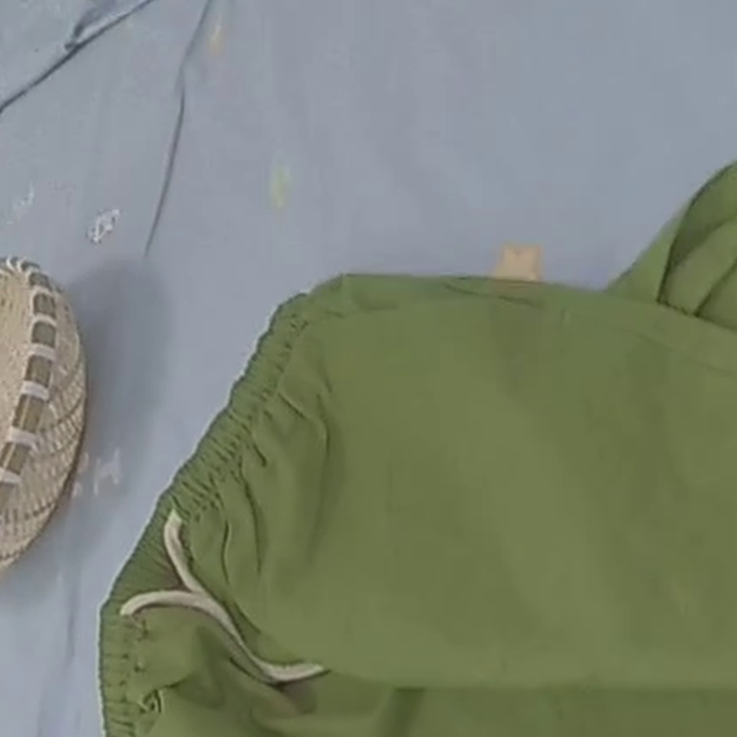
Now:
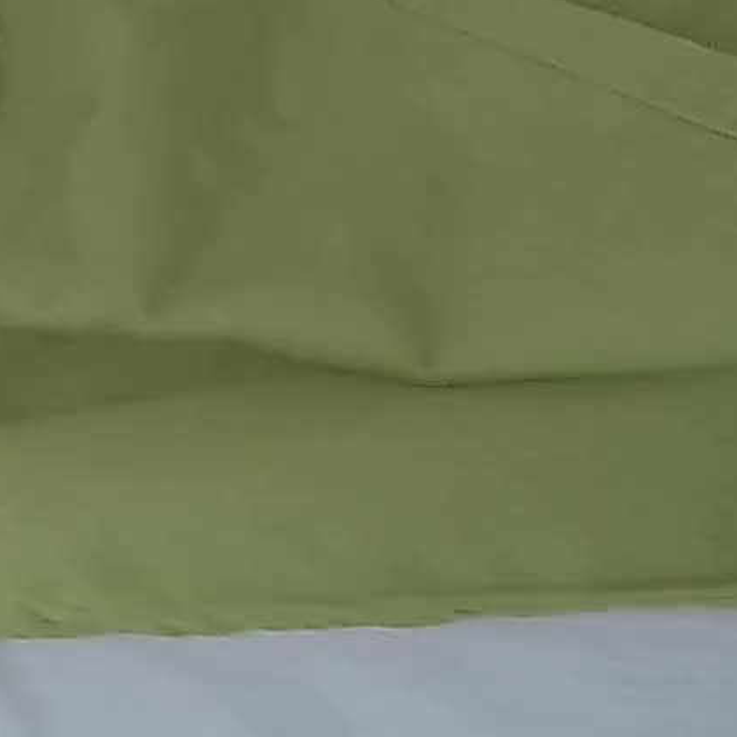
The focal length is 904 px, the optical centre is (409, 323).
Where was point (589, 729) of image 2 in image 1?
out of view
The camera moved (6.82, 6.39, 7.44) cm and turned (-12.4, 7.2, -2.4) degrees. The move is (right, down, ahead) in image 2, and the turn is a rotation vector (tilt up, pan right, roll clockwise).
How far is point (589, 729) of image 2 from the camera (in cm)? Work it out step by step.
Same point in image 1: out of view, so can't triangulate
Depth by eye: about 18.6 cm
